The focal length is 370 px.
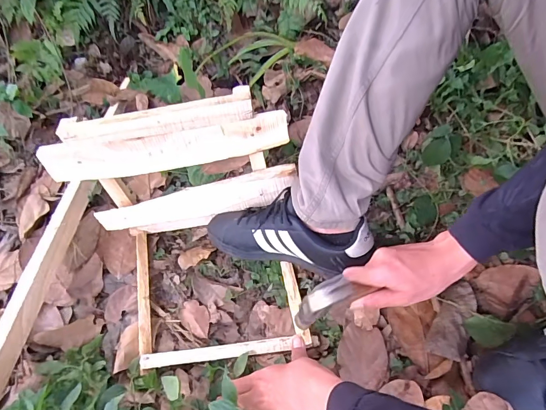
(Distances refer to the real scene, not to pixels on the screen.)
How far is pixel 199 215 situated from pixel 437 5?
1.498ft

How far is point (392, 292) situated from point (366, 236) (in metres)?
0.089

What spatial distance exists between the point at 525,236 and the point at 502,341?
16.9cm

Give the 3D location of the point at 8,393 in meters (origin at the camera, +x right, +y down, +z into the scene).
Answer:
(-0.380, 0.270, 0.531)

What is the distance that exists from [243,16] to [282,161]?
396 mm

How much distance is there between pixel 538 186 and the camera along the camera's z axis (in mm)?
394

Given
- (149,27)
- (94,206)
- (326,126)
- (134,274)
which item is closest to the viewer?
(326,126)

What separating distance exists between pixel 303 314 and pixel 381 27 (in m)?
0.345

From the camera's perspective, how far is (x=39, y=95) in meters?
0.887

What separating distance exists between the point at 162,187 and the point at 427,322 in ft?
1.752

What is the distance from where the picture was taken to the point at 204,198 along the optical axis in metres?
0.614

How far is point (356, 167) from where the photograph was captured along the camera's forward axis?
1.579 ft

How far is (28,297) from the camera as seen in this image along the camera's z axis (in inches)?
21.86

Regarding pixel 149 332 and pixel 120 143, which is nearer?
pixel 120 143

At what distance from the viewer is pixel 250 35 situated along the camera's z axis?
781 mm

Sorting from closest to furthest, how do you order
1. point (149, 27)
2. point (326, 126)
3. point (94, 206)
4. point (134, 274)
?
point (326, 126), point (134, 274), point (94, 206), point (149, 27)

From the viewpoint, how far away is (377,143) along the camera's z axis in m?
0.468

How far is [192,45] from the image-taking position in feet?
2.978

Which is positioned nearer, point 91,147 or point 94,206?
point 91,147

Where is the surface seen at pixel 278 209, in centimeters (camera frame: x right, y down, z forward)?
(0.9, 0.6, 54.9)

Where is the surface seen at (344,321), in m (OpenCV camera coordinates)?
(0.105, 0.171, 0.544)

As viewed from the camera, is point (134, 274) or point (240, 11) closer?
point (134, 274)

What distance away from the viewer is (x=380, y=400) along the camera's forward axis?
32.2cm
